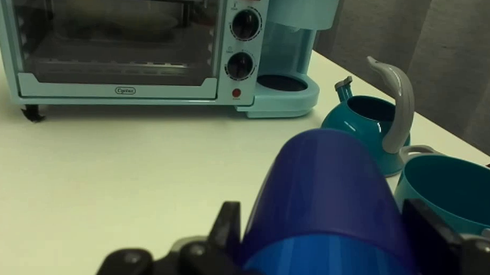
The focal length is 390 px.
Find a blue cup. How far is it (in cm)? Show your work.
Location: (326, 184)
Endpoints: (250, 216), (399, 215)
Size in the image = sqrt((399 - 250)**2 + (216 - 215)**2) = 149 px
Real size ~ 5.7 cm
Distance = focal length * real size / size in the image = 390 * 5.7 / 149 = 14.9 cm
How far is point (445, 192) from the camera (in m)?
0.406
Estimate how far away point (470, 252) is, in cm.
11.9
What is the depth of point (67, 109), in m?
0.528
